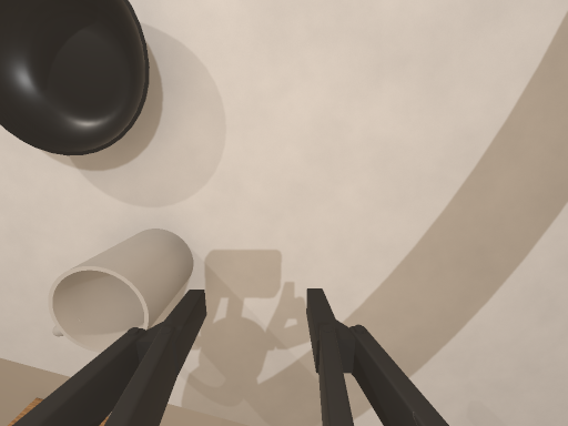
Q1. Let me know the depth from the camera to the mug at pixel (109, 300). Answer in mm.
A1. around 209 mm

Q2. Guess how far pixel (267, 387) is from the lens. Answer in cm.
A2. around 28 cm

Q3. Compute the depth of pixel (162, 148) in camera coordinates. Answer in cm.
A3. around 22 cm

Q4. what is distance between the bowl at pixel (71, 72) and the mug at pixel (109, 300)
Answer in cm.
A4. around 20 cm

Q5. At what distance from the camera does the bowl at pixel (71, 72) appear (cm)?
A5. around 20 cm

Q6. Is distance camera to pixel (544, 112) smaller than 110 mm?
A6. nope

